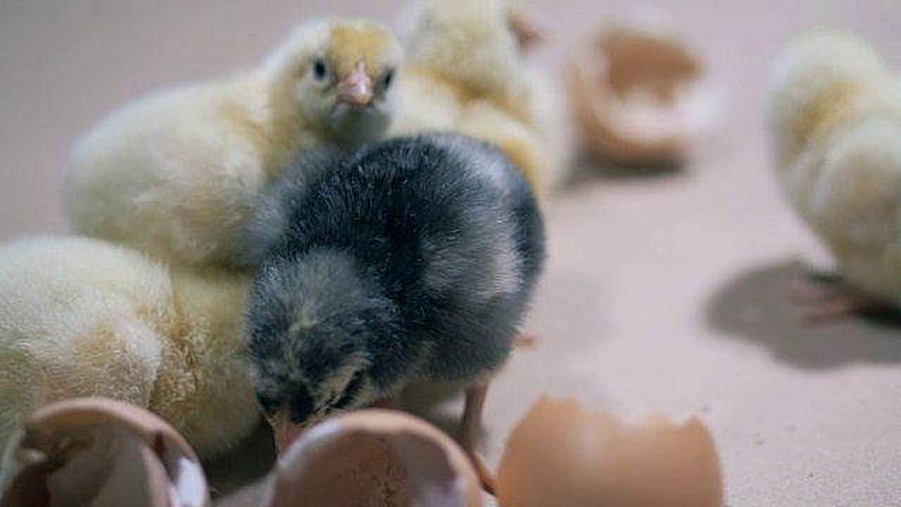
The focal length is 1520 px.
Query: If I'm looking through this camera, how far away is the fluffy yellow chick at (227,141) (centimeters)? Digits only.
Result: 32.9
Query: How far does the camera sit from the spot at pixel (839,240) (centimeters)? Digits only.
Result: 37.5
Query: Find the distance between the spot at pixel (735,204) and the broken eggshell at (642,92). Report lengths in centimeters. Digits only.
Result: 6.4
Query: At what distance from the camera does the broken eggshell at (642,92) appear (centimeters)? Digits only.
Result: 50.4
Query: For this image, determine the depth of the black chick at (390,276). Report lengths in centimeters. Digits only.
Result: 29.6
